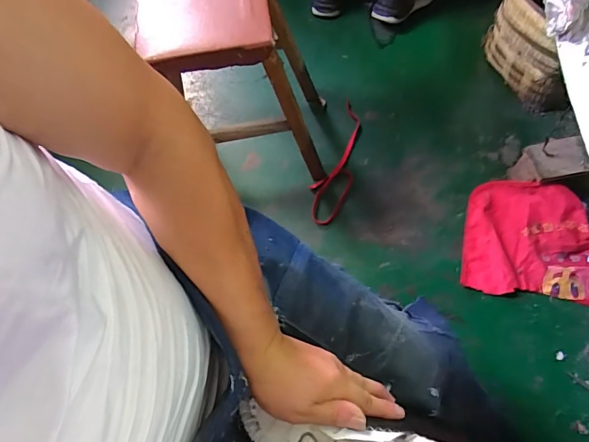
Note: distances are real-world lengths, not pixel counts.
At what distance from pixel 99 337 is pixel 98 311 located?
0.016m

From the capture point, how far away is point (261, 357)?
36.9cm

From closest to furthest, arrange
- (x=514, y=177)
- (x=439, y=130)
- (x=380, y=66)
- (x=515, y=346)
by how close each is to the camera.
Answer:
(x=515, y=346) → (x=514, y=177) → (x=439, y=130) → (x=380, y=66)

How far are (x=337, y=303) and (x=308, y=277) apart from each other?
4.3 cm

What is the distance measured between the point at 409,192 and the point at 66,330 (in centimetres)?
92.6

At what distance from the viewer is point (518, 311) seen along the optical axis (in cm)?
90.8

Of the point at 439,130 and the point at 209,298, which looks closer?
the point at 209,298

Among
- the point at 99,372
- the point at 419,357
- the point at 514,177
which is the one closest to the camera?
the point at 99,372

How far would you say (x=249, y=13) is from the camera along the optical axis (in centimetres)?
69.3

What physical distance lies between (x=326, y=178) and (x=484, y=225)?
15.71 inches

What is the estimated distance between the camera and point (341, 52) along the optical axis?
1275mm

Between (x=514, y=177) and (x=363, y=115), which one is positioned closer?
(x=514, y=177)

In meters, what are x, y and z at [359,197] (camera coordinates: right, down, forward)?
(0.166, -0.061, 1.058)

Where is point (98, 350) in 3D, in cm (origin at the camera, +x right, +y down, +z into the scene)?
(-12.0, 7.9, 25.2)

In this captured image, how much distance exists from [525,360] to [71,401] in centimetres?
90.1

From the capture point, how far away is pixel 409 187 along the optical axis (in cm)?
104.7

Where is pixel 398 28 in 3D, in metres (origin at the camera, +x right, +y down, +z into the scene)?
(0.304, -0.563, 1.205)

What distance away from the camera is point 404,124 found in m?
1.115

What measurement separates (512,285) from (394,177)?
371 mm

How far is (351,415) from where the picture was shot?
1.214 feet

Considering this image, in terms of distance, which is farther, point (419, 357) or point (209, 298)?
point (419, 357)

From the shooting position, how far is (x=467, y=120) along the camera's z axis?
3.669ft

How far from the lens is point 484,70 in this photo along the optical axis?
3.754 feet
